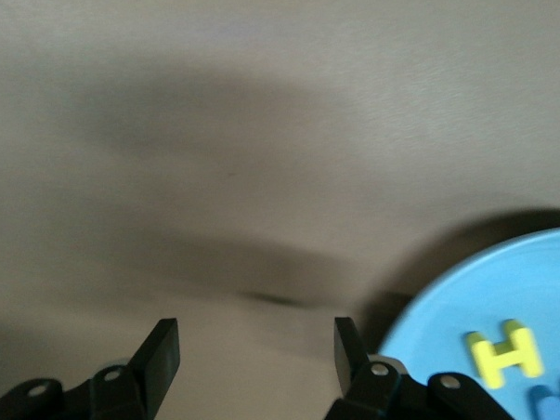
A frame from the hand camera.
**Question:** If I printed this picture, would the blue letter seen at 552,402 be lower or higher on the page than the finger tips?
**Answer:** Lower.

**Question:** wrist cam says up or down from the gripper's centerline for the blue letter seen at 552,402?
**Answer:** Down.

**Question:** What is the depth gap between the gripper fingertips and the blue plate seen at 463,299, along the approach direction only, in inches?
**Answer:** 0.5 inches.

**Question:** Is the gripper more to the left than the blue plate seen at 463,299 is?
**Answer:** Yep.

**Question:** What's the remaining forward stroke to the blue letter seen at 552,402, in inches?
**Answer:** 0.9 inches.

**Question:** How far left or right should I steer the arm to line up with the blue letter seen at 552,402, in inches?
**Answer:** Right: 6.2 inches.

